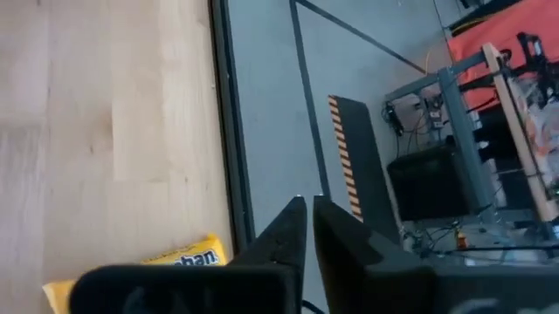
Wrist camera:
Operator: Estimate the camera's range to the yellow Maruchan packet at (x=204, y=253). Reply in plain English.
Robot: 255 millimeters, roughly.
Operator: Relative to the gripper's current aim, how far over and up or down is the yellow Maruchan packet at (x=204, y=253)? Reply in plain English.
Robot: Shift 79 millimeters to the left and 114 millimeters down.
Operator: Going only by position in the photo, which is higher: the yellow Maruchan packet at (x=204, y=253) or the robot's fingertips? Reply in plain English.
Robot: In the photo, the robot's fingertips appear higher than the yellow Maruchan packet at (x=204, y=253).
